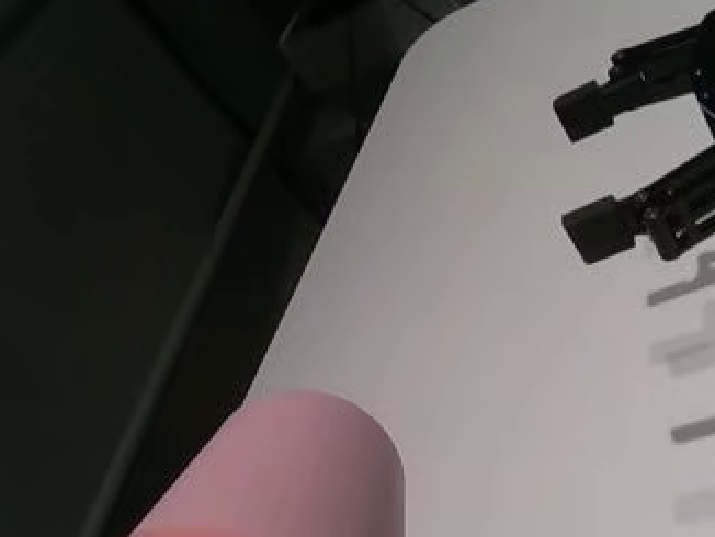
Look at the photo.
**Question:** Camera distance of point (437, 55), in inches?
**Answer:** 30.2 inches

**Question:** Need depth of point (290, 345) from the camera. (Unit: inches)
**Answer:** 22.4 inches

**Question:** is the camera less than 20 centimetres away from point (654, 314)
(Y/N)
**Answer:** N

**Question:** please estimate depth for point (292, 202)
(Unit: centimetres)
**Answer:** 156.1 centimetres

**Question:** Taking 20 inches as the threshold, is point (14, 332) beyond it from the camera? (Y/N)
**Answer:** Y

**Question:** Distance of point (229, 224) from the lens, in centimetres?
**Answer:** 111.7 centimetres

